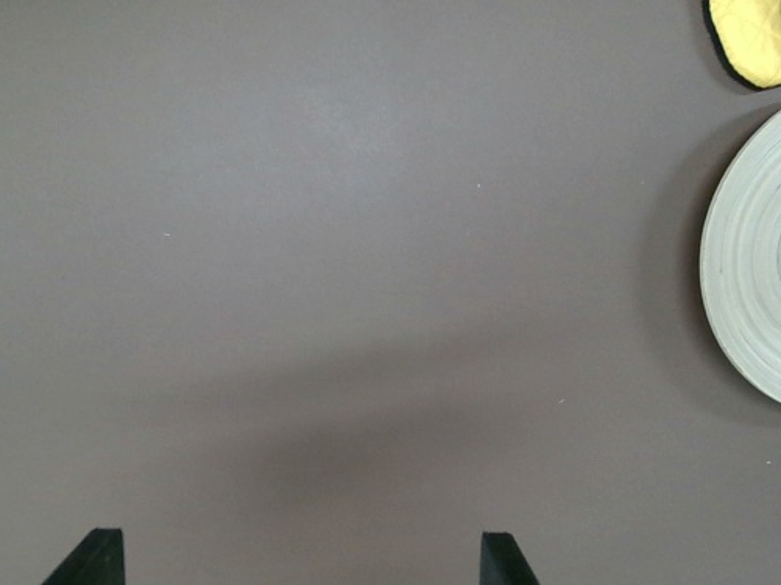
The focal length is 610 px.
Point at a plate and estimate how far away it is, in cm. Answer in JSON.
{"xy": [769, 234], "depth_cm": 52.3}
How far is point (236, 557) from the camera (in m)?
0.580
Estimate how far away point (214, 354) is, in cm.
55.2
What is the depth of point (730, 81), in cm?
52.4
